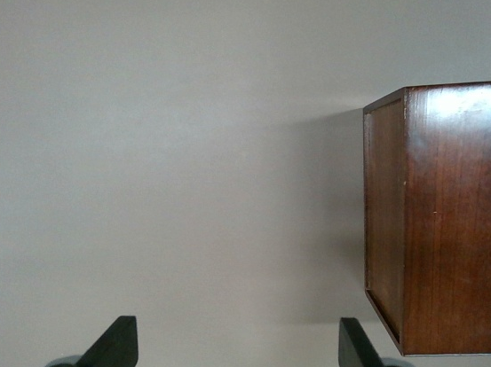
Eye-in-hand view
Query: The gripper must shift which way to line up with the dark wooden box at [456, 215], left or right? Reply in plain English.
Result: Right!
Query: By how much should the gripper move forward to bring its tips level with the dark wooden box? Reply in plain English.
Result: That'd be 25.8 centimeters.
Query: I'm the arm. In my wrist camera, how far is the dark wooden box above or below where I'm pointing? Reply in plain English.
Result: About 2.8 centimeters up.
